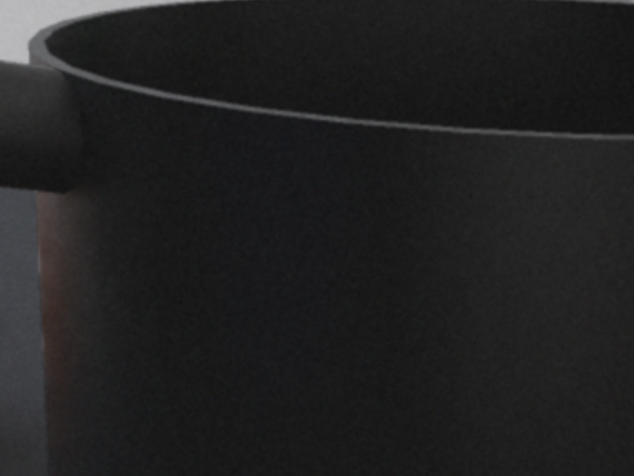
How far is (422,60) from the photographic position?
0.42m

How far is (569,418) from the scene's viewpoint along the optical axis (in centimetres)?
24.3

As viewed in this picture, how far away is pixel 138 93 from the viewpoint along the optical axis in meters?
0.26

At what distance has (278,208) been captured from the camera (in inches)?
9.75

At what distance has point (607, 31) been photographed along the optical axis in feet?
1.37
